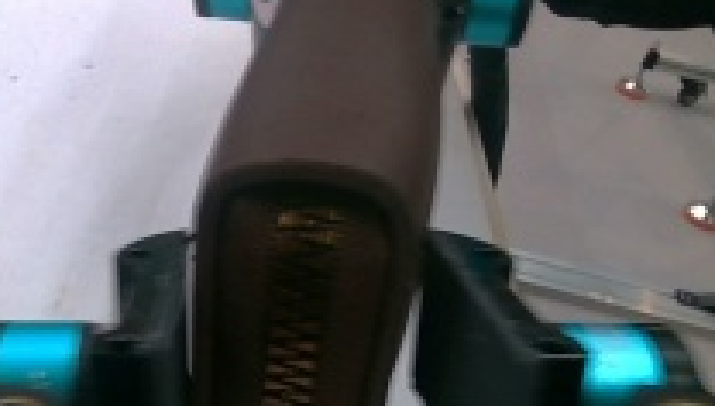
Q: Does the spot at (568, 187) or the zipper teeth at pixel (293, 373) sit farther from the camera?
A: The spot at (568, 187)
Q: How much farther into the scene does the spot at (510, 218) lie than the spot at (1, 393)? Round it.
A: 143 cm
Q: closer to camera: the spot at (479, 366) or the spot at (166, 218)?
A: The spot at (479, 366)
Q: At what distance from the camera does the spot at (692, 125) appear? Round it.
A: 204 cm
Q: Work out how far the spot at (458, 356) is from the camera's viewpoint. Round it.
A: 9 cm
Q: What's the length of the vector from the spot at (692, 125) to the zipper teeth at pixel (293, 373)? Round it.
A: 213 cm
